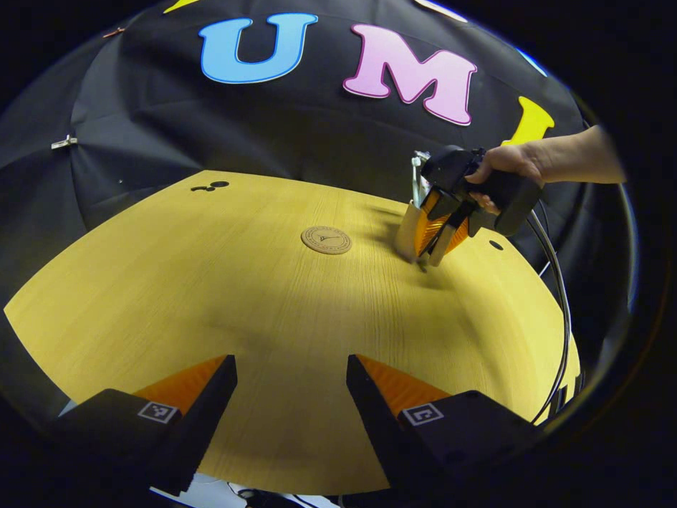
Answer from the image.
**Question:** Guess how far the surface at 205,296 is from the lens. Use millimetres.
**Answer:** 229 millimetres

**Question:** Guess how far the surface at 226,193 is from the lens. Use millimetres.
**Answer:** 493 millimetres

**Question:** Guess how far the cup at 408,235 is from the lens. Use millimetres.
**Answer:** 389 millimetres

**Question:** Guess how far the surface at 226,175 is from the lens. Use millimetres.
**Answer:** 608 millimetres

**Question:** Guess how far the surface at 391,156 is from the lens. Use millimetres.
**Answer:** 579 millimetres

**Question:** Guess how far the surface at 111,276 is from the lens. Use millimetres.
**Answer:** 193 millimetres

